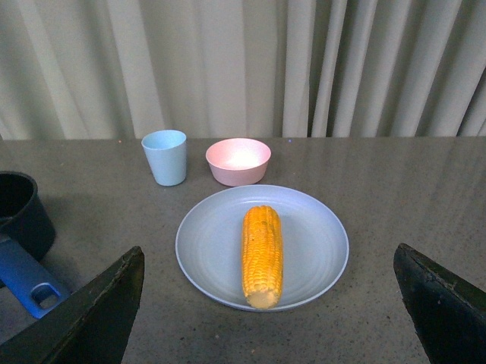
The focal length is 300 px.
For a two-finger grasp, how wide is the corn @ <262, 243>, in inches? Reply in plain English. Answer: The real-world width of the corn @ <262, 243> is close to 1.8 in.
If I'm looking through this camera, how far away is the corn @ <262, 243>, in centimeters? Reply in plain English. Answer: The camera is separated from the corn @ <262, 243> by 34.5 cm.
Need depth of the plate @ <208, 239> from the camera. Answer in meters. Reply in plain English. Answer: The plate @ <208, 239> is at a depth of 0.426 m.
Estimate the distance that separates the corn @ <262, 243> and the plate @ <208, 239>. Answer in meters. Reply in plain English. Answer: The Euclidean distance from the corn @ <262, 243> to the plate @ <208, 239> measures 0.108 m.
